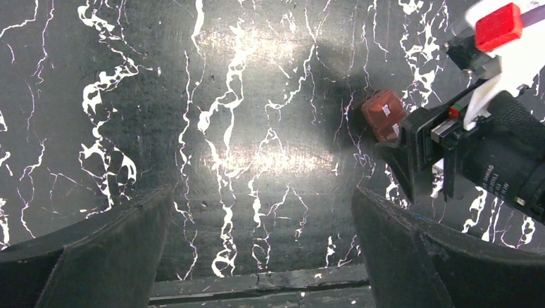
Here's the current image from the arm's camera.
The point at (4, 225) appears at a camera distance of 28.9 cm.
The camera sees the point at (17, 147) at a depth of 27.6 cm.
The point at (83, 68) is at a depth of 27.4 cm.
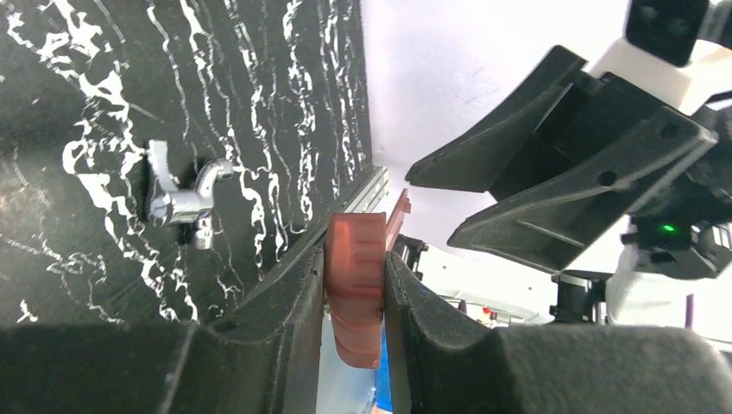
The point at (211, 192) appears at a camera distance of 32.5 cm.
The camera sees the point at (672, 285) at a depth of 34.7 cm.
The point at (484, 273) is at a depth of 51.8 cm.
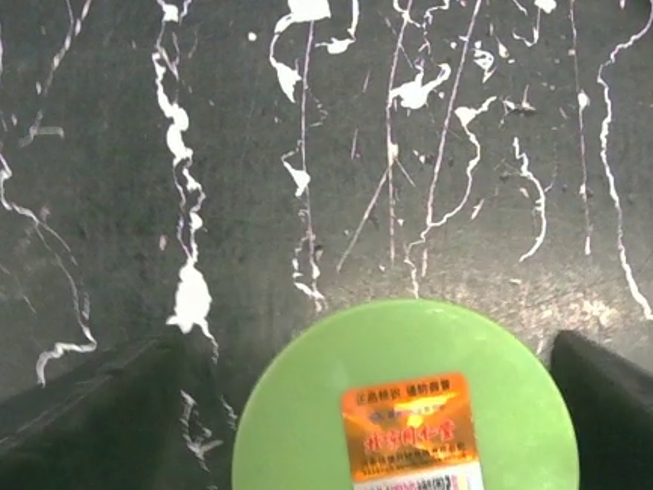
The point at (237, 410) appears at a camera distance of 19.8 cm.
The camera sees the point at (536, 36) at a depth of 21.6 cm.
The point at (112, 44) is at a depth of 22.2 cm.
